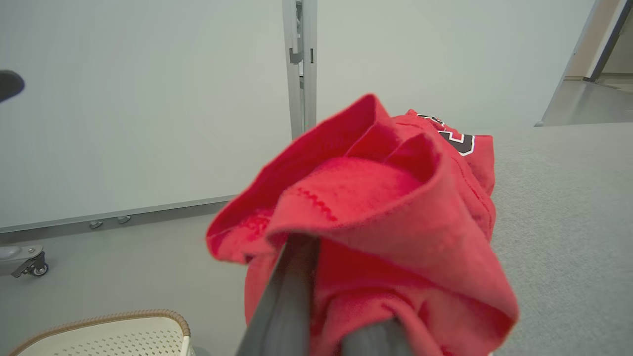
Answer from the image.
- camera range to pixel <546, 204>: 29 centimeters
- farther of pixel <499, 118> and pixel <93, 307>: pixel <499, 118>
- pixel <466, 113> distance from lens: 84 centimeters
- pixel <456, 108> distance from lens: 82 centimeters
